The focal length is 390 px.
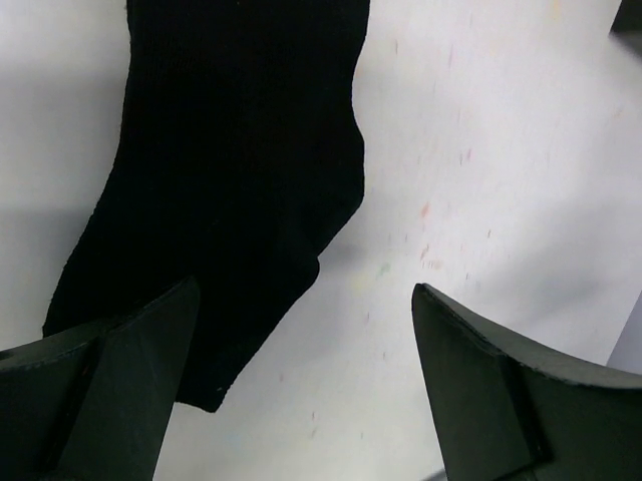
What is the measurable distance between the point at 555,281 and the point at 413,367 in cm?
18.0

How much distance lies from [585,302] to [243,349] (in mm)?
413

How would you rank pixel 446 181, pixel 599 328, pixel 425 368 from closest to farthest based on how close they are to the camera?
pixel 425 368 < pixel 446 181 < pixel 599 328

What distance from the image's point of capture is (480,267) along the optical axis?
0.900 feet

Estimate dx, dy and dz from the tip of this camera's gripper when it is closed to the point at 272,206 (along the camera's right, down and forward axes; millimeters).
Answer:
(-12, -31, 1)

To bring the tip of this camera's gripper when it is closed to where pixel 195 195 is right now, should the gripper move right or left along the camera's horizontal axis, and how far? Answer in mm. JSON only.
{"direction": "left", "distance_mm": 37}

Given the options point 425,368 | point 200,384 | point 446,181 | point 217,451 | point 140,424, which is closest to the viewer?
point 140,424

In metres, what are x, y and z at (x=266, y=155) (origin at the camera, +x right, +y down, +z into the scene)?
(-0.019, -0.032, 0.143)

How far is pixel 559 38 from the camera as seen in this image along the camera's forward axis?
232 mm

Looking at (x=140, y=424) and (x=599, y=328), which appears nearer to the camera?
(x=140, y=424)

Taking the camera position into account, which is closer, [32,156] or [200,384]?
[32,156]

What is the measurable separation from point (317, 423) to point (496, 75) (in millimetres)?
222

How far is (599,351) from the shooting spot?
1.742 ft

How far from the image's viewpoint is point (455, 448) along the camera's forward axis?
101 millimetres

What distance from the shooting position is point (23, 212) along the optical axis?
0.12 metres

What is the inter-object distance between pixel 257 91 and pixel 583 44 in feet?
0.77

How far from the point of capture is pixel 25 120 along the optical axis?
0.356ft

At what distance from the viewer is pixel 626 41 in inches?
10.36

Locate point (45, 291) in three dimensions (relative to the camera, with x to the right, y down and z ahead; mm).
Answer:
(-89, 16, 126)

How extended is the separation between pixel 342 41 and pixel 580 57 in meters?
0.20

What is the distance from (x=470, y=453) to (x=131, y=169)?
0.12 meters

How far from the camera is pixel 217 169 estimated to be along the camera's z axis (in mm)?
135

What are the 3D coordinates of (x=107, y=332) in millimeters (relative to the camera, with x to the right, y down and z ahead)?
(-49, 21, 91)

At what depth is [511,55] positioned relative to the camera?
0.21m

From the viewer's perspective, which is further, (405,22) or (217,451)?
(217,451)

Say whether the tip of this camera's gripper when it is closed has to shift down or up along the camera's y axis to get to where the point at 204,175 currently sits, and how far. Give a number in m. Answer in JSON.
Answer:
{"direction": "up", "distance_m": 0.041}

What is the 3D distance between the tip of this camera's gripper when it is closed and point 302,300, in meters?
0.04
